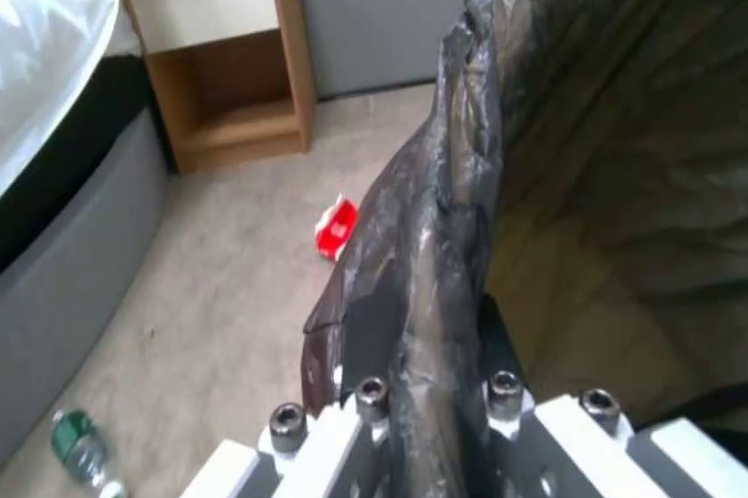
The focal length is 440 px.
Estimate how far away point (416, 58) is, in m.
1.495
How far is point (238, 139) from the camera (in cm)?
129.0
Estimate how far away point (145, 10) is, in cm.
109.4
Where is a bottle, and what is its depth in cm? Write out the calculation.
Location: (80, 448)
Edges: (70, 475), (107, 450)
Span in the image = √((107 − 70)² + (475 − 450)²) = 45 px
Actual span ≈ 6.0 cm
Distance = focal length × actual span ÷ span in the image = 440 × 6.0 ÷ 45 = 58.7 cm
